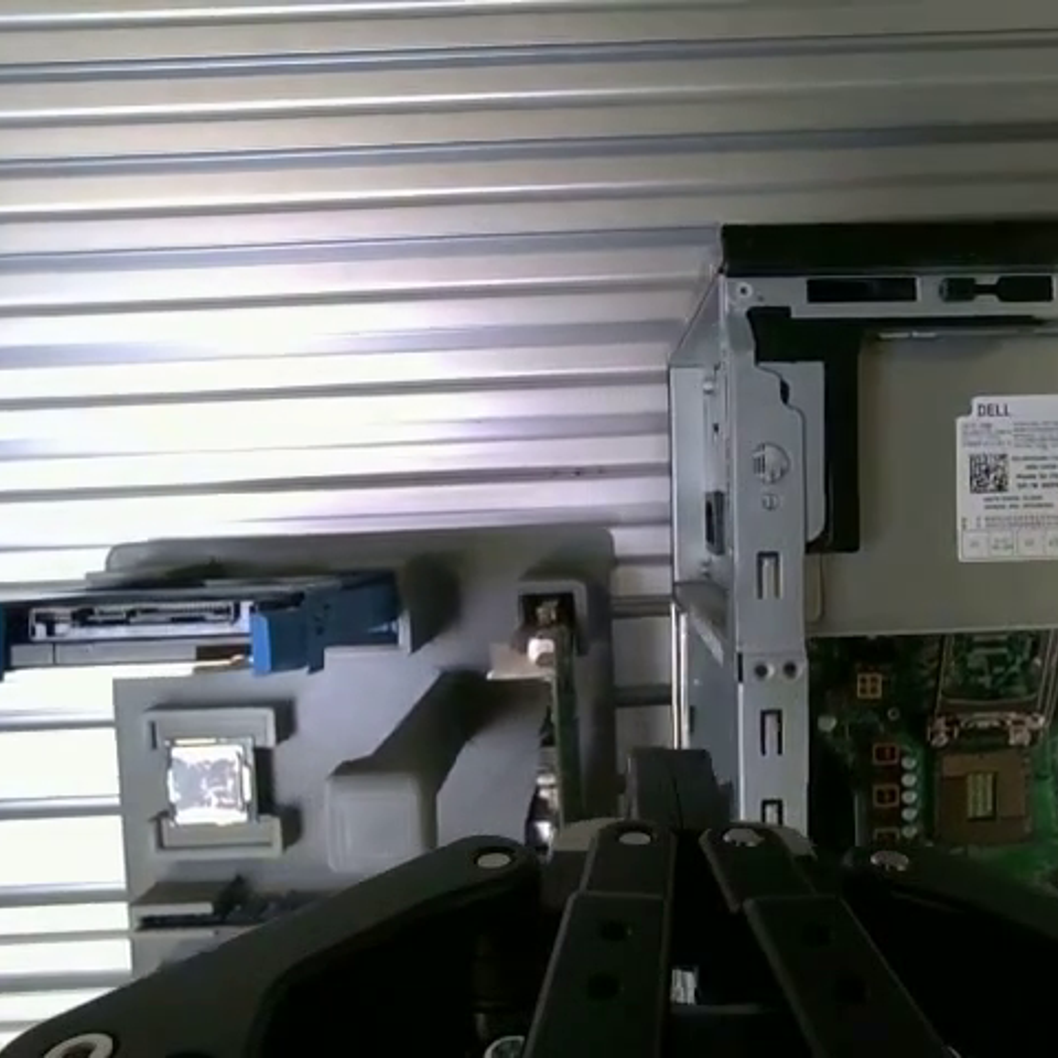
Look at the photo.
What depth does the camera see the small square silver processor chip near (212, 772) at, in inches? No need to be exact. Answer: 14 in.
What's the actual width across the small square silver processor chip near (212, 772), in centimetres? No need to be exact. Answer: 4 cm.
